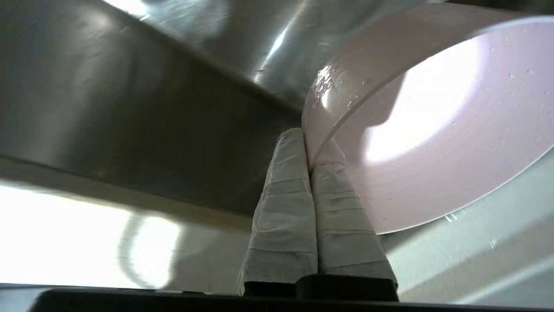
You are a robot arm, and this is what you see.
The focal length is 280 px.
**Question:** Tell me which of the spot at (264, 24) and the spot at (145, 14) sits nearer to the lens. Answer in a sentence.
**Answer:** The spot at (145, 14) is closest.

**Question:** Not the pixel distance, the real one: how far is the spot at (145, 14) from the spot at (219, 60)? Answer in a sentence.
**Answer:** I'd say 87 mm.

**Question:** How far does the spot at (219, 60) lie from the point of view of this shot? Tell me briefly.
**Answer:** About 328 mm from the camera.

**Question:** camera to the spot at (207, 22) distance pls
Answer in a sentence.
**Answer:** Its depth is about 303 mm.

